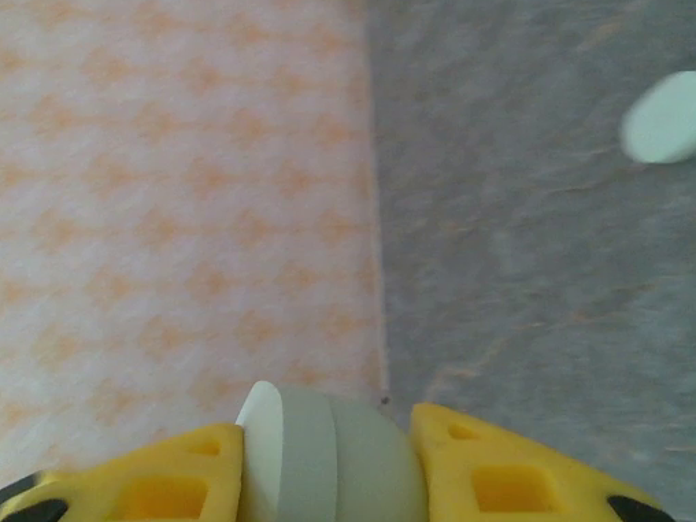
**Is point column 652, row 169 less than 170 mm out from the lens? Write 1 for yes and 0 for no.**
0

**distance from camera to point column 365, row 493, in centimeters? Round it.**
7 cm.

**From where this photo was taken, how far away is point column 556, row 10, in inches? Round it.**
16 in.

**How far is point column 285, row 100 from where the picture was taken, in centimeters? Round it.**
77 cm.

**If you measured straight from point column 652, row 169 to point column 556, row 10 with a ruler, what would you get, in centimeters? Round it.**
15 cm.

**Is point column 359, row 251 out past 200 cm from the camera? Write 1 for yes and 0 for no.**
0

